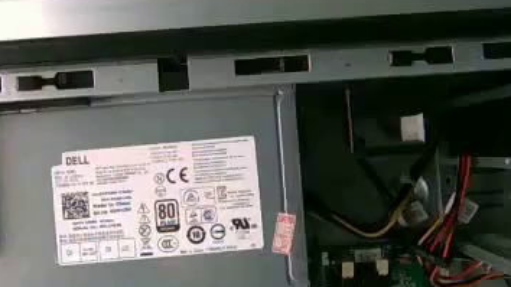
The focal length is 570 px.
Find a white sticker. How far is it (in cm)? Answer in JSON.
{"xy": [168, 198], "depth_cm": 21.5}
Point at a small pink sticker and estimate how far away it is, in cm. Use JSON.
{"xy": [283, 240], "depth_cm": 21.5}
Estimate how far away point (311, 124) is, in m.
0.37
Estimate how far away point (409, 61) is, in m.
0.21
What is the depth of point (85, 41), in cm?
20.6
